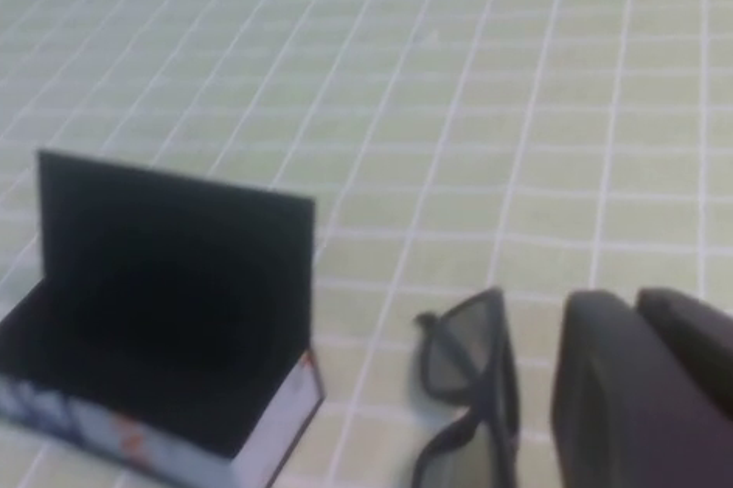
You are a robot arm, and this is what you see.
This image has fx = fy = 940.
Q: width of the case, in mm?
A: 154
